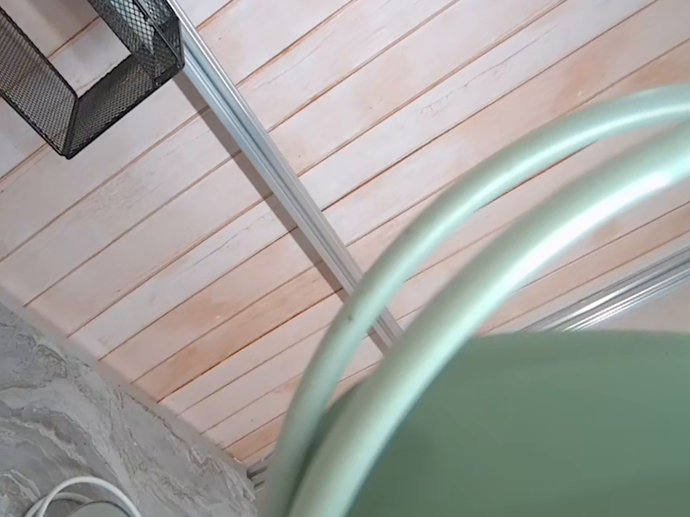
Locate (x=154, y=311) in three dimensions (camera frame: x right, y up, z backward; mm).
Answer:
(-282, -72, -787)

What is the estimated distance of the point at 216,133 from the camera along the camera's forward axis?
65.1cm

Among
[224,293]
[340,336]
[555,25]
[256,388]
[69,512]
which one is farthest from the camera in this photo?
[256,388]

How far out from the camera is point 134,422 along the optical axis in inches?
31.14

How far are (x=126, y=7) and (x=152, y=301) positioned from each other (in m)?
0.458

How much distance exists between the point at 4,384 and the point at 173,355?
0.278m

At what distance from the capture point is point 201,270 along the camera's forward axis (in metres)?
0.769

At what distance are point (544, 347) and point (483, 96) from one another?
68.3cm

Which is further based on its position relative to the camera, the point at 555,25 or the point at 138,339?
the point at 138,339

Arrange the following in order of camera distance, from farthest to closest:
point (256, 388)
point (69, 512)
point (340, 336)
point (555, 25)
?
point (256, 388)
point (555, 25)
point (69, 512)
point (340, 336)

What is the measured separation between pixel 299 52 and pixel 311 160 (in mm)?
136

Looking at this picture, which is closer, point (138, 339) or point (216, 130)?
point (216, 130)

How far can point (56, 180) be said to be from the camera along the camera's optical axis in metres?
0.623

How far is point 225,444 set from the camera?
102.3cm

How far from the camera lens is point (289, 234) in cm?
77.6

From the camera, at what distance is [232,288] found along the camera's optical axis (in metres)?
0.806

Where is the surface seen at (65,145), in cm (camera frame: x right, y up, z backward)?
(-24.4, 9.1, -45.3)

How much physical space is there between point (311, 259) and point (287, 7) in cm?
34.1

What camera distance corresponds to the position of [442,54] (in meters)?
0.675

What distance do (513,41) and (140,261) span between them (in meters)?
0.538

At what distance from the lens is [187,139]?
64.3 centimetres

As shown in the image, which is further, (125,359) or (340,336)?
(125,359)

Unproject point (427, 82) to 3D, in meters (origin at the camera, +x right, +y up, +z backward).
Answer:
(0.095, 0.201, -0.692)
